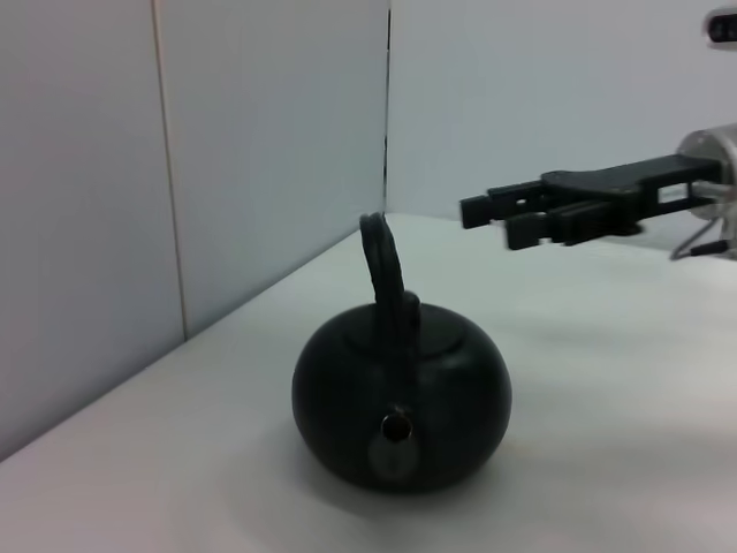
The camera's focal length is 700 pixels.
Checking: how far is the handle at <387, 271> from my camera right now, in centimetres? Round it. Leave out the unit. 35
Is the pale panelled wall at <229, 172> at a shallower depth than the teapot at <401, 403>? no
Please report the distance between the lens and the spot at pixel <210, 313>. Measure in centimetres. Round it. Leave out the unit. 62
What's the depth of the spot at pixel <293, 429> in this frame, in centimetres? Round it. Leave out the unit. 47
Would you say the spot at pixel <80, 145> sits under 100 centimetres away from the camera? yes
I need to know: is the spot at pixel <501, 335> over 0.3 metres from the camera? yes
